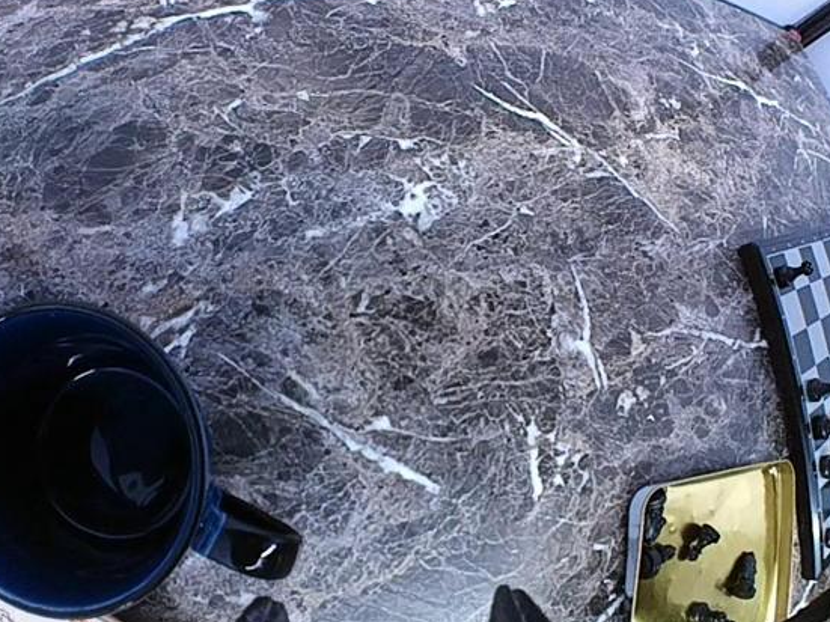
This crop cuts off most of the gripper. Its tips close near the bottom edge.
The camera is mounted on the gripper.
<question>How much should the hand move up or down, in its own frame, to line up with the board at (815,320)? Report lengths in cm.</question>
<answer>2.6cm down.</answer>
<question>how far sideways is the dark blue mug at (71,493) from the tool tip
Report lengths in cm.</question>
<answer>13.2cm left.</answer>
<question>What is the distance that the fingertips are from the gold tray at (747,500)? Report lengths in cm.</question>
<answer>32.6cm.</answer>
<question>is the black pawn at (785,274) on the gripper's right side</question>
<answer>Yep.</answer>
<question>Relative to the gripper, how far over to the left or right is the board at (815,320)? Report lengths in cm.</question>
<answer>36.0cm right.</answer>
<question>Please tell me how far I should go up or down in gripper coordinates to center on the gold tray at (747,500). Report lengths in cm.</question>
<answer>13.0cm down.</answer>
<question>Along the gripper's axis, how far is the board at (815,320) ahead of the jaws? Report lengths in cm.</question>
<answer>24.3cm.</answer>
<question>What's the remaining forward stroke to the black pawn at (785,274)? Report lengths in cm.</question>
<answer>24.4cm.</answer>
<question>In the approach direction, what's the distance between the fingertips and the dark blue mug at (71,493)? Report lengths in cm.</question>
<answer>8.0cm.</answer>
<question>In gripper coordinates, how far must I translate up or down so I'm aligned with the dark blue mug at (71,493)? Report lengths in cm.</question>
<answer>4.5cm down.</answer>
